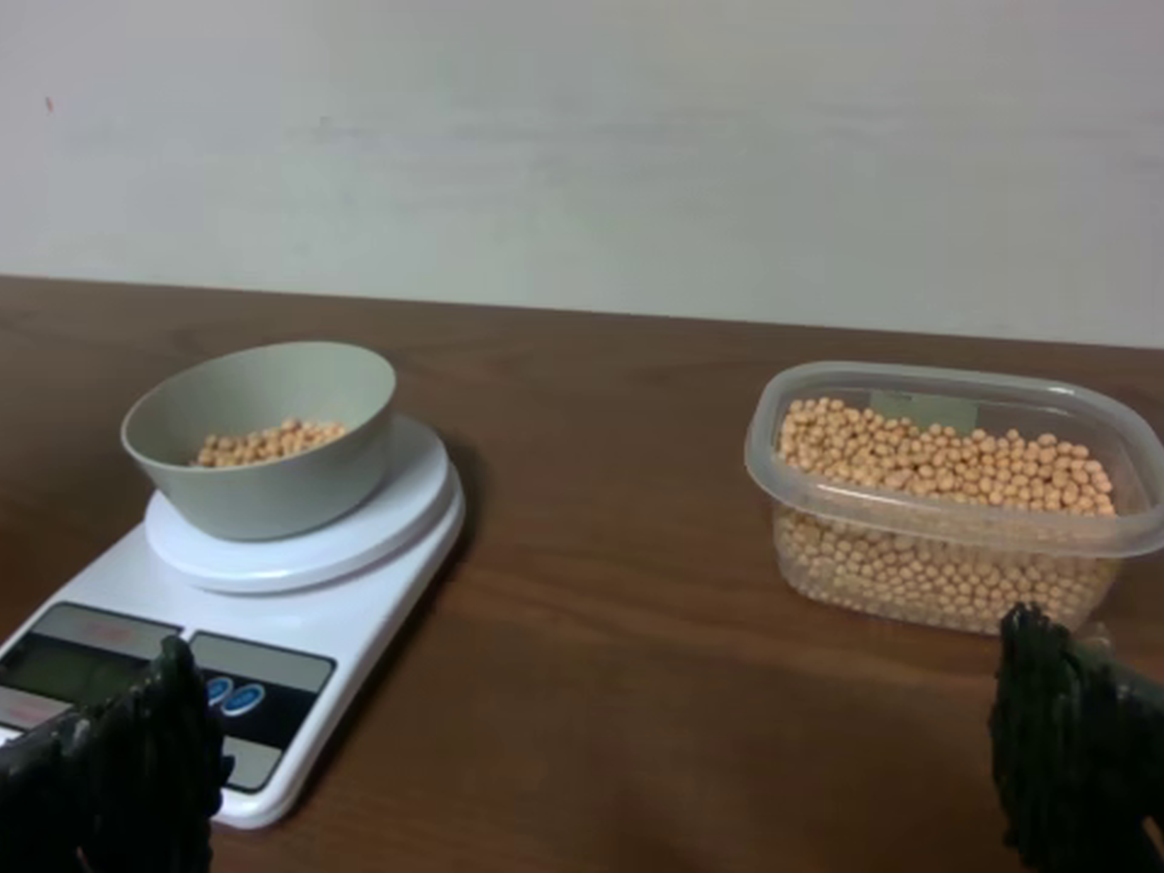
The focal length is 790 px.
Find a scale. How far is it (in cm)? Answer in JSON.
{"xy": [287, 607], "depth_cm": 32.9}
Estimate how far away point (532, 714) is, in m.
0.305
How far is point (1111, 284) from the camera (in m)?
0.534
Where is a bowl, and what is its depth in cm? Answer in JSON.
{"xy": [292, 379], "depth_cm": 40.9}
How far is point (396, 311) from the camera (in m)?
0.670
